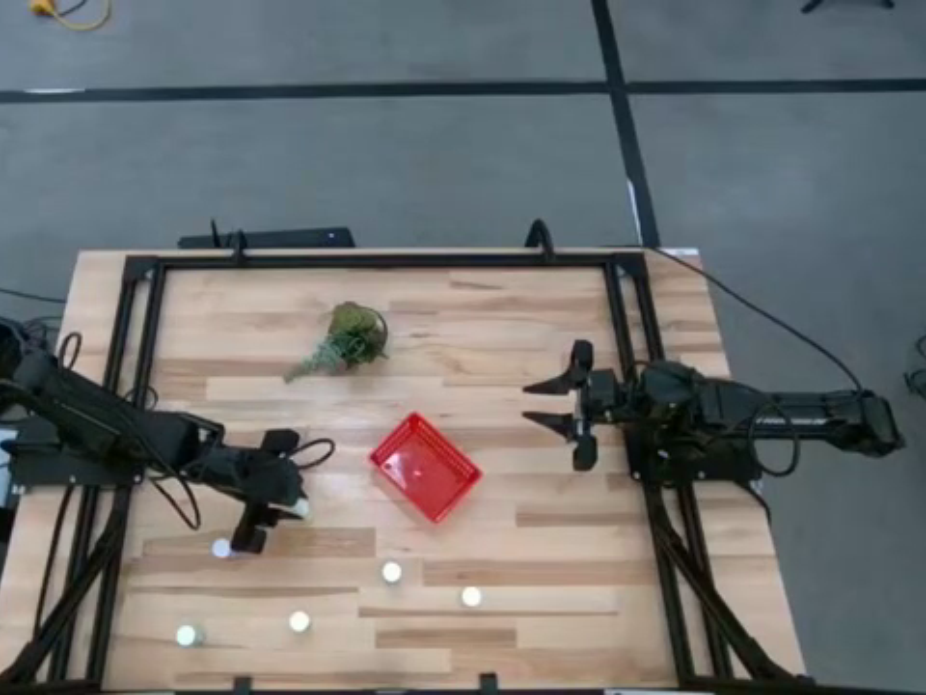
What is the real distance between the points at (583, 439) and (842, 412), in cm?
34.1
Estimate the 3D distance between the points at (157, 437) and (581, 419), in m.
0.58
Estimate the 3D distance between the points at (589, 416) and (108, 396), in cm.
63.9
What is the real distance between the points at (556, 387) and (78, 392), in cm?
64.4
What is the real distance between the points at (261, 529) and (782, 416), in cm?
72.7
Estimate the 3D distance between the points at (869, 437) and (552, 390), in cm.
42.0
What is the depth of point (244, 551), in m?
0.84
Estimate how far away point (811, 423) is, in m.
0.84
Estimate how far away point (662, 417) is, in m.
0.86
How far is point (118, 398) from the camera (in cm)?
73.9
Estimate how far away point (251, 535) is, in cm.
84.7
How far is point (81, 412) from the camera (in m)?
0.71
